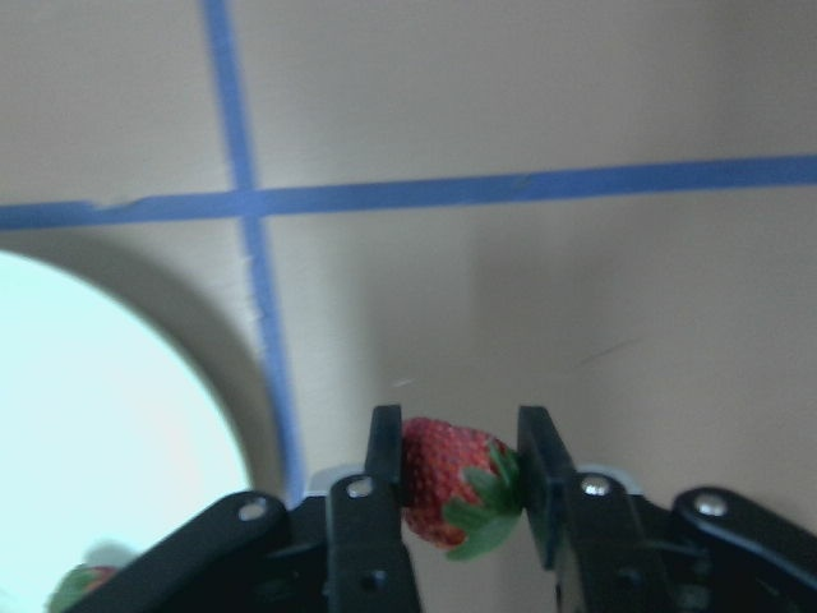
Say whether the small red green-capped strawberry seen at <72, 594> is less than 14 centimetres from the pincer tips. no
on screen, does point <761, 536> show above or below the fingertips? below
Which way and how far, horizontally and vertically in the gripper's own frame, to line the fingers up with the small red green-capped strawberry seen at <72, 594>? 15.5 centimetres to the left, 9.6 centimetres down
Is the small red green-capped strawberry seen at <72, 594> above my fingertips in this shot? no
